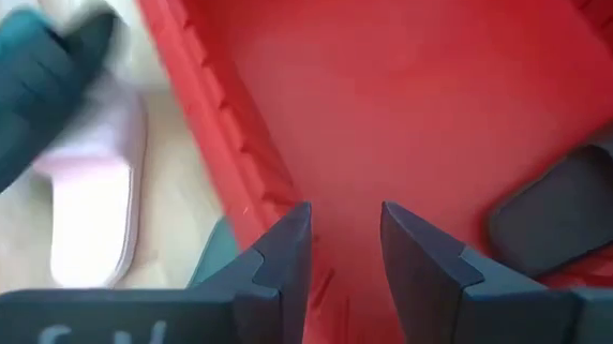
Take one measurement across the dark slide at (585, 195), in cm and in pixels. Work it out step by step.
Actual size ≈ 9.0 cm
Opposite edges: (569, 154), (605, 245)
Size in the image = √((605 − 569)² + (245 − 154)²) = 98 px
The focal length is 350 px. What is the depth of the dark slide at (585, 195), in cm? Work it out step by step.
Depth = focal length × actual size ÷ size in the image = 350 × 9.0 ÷ 98 = 32.1 cm
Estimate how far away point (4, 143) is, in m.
0.289
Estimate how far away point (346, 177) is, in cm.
38.4
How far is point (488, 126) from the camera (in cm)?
38.9
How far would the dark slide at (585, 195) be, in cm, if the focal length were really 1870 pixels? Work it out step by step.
Depth = focal length × actual size ÷ size in the image = 1870 × 9.0 ÷ 98 = 171.7 cm
